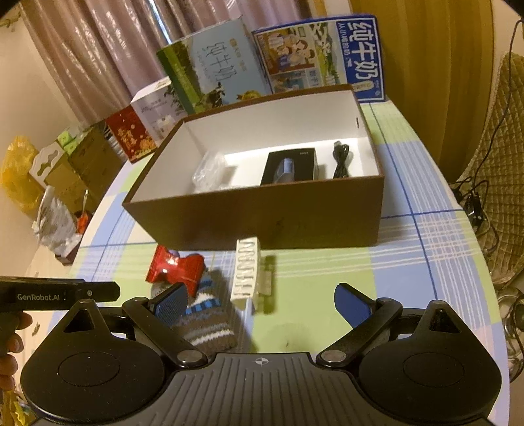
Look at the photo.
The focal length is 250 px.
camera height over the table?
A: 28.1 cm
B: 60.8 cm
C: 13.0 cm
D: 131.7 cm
A
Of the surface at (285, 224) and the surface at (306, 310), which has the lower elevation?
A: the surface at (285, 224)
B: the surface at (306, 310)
B
